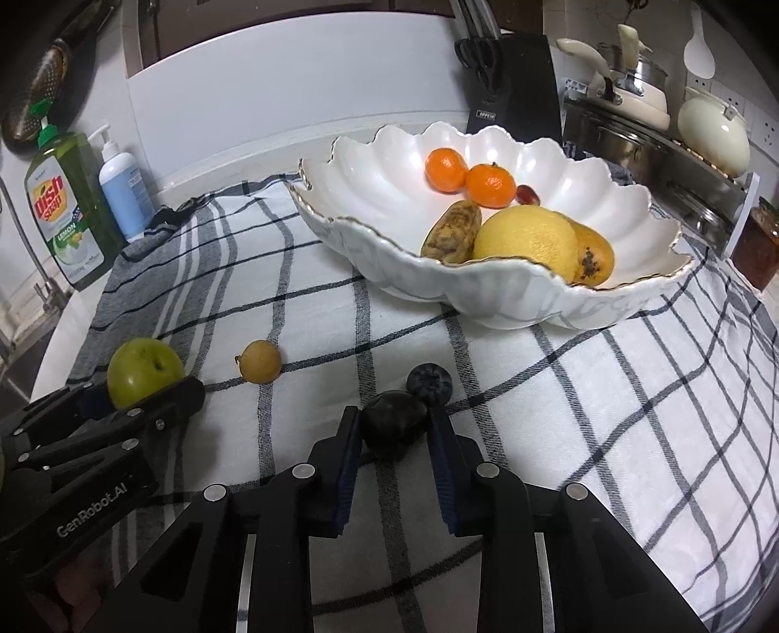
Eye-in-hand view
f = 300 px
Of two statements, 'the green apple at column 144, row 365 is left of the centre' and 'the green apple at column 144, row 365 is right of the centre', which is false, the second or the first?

the second

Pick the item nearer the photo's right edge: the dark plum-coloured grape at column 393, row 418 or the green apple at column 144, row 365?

the dark plum-coloured grape

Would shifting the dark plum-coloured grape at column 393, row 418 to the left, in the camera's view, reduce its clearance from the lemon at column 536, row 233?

no

